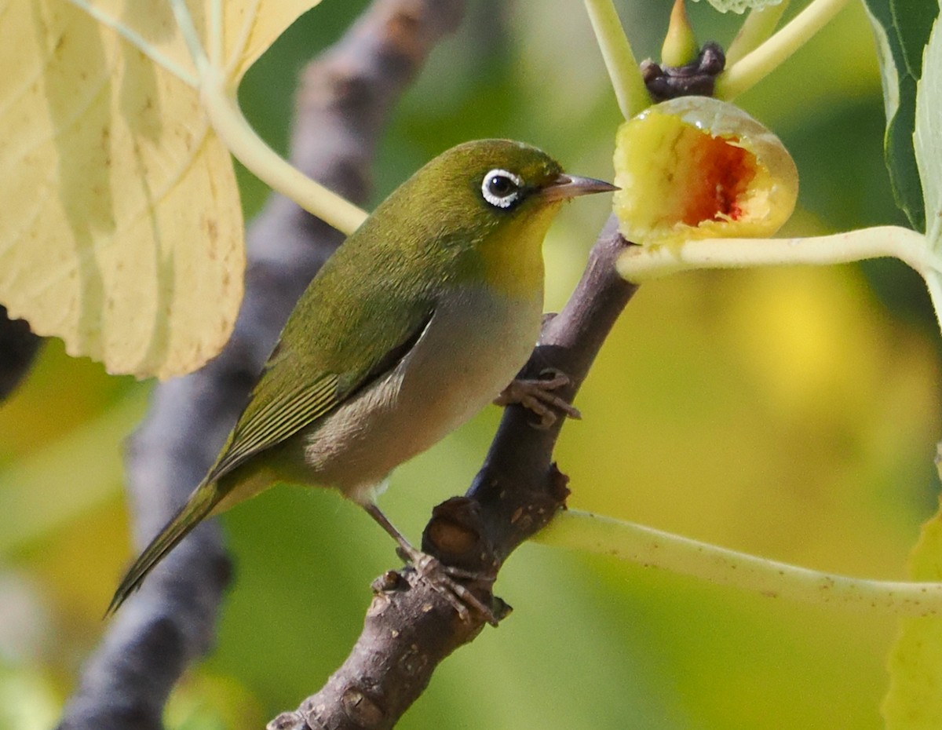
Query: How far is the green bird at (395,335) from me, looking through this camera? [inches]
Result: Roughly 11.1 inches.
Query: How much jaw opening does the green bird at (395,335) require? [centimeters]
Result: Roughly 3.6 centimeters.
